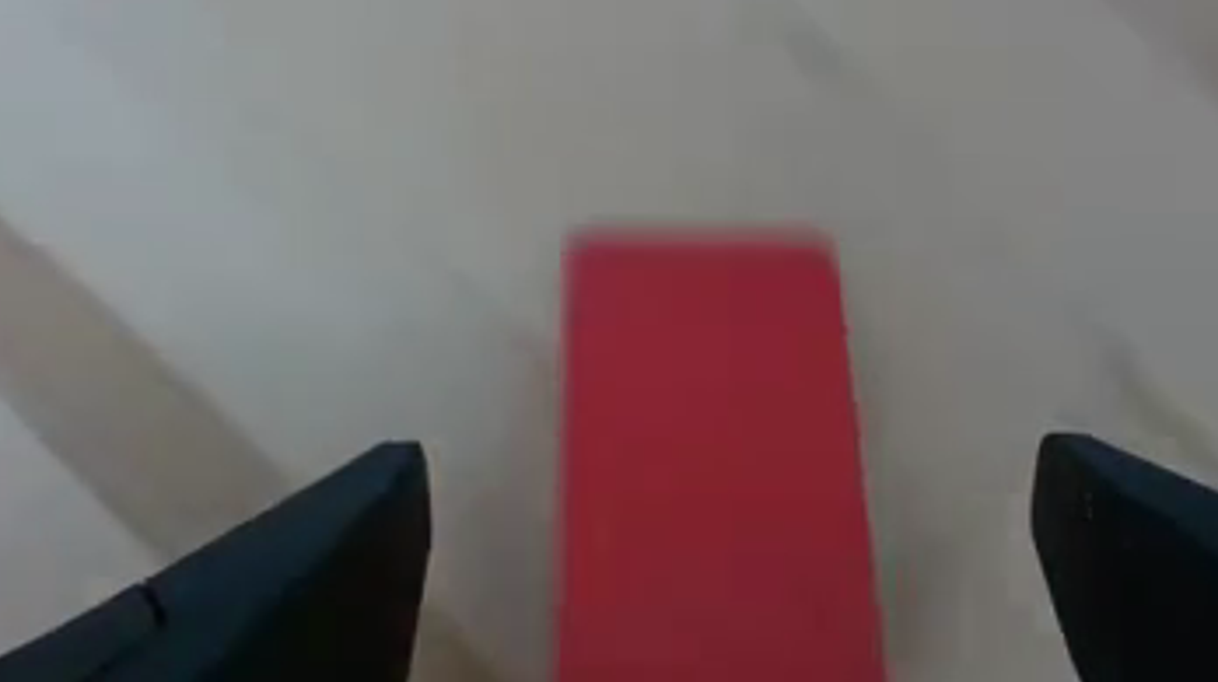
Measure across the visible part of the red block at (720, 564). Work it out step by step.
Actual size ≈ 2.9 cm
Endpoints: (565, 564), (869, 564)
Apparent size = 869 - 565 = 304 px
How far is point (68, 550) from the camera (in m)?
0.119
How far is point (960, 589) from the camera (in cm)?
12.3
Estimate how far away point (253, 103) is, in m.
0.129
